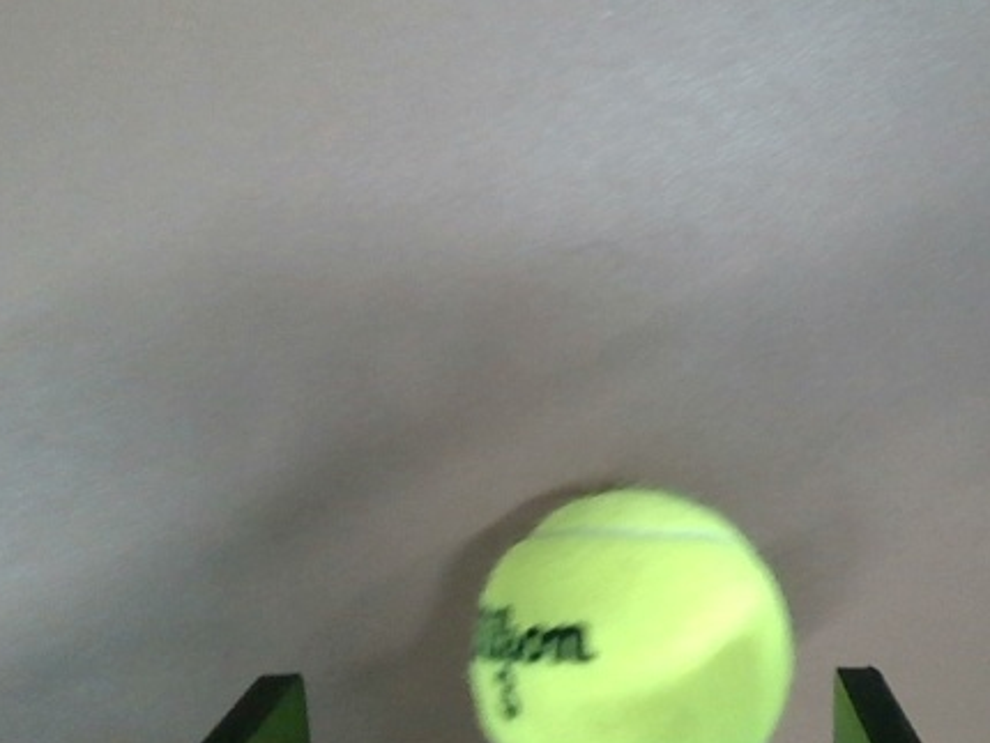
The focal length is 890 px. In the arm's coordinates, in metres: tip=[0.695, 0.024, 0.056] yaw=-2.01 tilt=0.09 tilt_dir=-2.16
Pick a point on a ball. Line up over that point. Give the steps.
Ball: at (634, 642)
Where the gripper would land: (572, 678)
Gap right in the picture ≈ 0.012 m
Gap up in the picture ≈ 0.007 m
Picture right, in the arm's axes = (cos(yaw), sin(yaw)) = (cos(-2.01), sin(-2.01)) = (-0.425, -0.905)
Picture up, in the arm's axes = (-sin(yaw), cos(yaw)) = (0.905, -0.425)
Move = gap right × picture right + gap up × picture up = 0.012 × (-0.425, -0.905) + 0.007 × (0.905, -0.425) = (0.001, -0.014) m
New position = tip + move = (0.695, 0.024) + (0.001, -0.014) = (0.696, 0.010) m
Length of the move = √(0.001² + (-0.014)²) = 0.014 m
Lined up before moving (within 0.02 m)? 0.014 < 0.02, so yes
